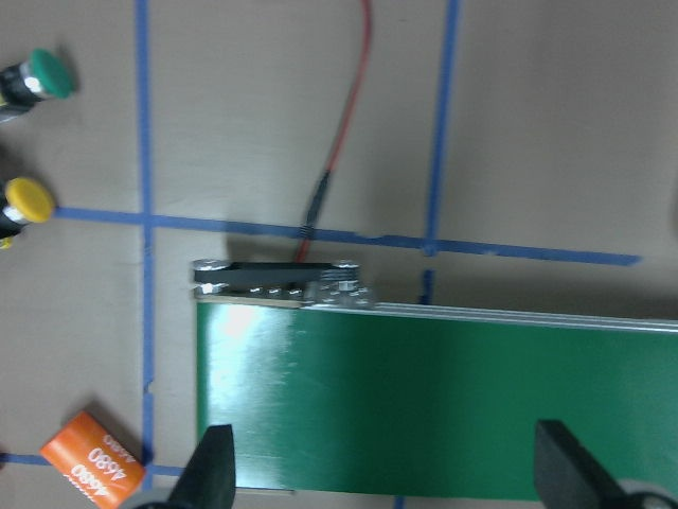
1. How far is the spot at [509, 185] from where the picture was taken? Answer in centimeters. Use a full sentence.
The spot at [509, 185] lies at roughly 41.2 cm from the camera.
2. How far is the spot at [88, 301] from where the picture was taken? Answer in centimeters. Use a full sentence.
The spot at [88, 301] lies at roughly 42.7 cm from the camera.
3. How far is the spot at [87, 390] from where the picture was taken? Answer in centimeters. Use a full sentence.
The spot at [87, 390] lies at roughly 44.5 cm from the camera.
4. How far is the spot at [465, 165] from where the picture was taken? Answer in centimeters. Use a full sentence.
The spot at [465, 165] lies at roughly 40.8 cm from the camera.
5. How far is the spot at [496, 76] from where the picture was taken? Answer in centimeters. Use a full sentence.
The spot at [496, 76] lies at roughly 39.3 cm from the camera.
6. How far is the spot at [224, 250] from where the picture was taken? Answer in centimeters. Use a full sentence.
The spot at [224, 250] lies at roughly 41.9 cm from the camera.
